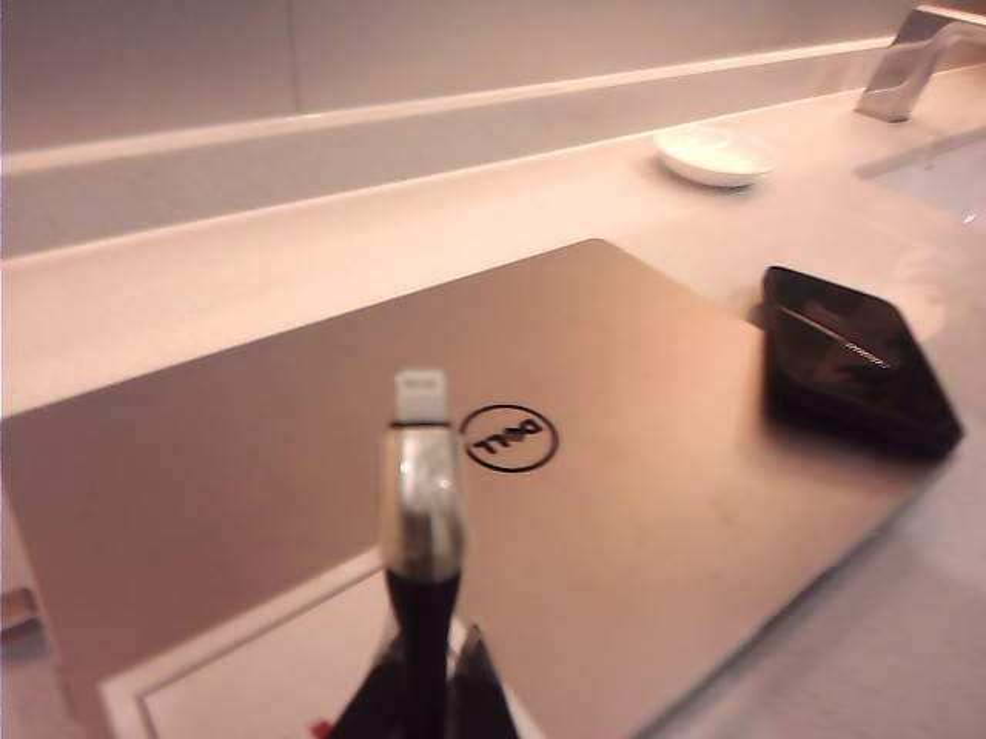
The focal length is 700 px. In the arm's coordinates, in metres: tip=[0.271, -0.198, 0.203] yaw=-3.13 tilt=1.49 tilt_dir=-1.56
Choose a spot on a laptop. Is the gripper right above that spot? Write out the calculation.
Laptop: pixel (649, 516)
Where the gripper would land: (437, 651)
Offset right in the image ~ 0.065 m
Offset up in the image ~ 0.126 m
Image right, in the arm's axes = (cos(yaw), sin(yaw)) = (cos(-3.13), sin(-3.13)) = (-1.000, -0.012)
Image up, in the arm's axes = (-sin(yaw), cos(yaw)) = (0.012, -1.000)
Move = offset right * image right + offset up * image up = 0.065 * (-1.000, -0.012) + 0.126 * (0.012, -1.000) = (-0.063, -0.127) m
New position = tip + move = (0.271, -0.198) + (-0.063, -0.127) = (0.208, -0.325) m
Distance to move = sqrt((-0.063)**2 + (-0.127)**2) = 0.142 m
Lined up (within 0.02 m)? 0.142 >= 0.02, so no
